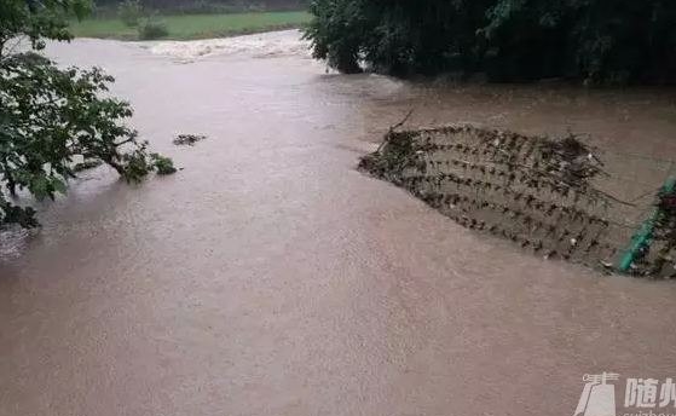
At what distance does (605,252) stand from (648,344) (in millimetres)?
1200

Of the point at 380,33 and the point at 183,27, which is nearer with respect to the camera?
the point at 380,33

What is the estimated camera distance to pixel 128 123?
9.94 meters

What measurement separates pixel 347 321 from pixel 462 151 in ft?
10.0

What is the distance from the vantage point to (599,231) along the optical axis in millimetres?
5037

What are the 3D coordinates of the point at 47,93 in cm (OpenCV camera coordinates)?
(-266, -105, 628)

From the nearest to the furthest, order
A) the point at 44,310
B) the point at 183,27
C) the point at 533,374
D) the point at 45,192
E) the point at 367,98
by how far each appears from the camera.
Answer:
the point at 533,374
the point at 44,310
the point at 45,192
the point at 367,98
the point at 183,27

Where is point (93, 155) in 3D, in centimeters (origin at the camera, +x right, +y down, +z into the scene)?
(-242, -52, 679)

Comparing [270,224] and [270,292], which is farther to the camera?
[270,224]

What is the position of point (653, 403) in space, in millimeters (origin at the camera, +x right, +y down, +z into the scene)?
(1501, 929, 3249)

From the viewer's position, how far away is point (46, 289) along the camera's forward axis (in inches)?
185

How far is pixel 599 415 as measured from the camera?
318 centimetres

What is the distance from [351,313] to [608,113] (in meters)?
6.08

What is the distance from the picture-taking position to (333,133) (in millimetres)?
8822

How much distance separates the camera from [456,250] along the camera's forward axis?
16.4ft

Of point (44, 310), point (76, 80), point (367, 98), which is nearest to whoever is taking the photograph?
point (44, 310)

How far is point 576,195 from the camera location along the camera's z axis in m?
5.11

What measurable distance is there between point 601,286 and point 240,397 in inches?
94.1

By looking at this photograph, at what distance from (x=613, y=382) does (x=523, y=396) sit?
1.57ft

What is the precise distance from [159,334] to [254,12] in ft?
105

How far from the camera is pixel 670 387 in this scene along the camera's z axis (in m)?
3.35

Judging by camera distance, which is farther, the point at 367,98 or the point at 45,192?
the point at 367,98

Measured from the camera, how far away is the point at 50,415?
132 inches
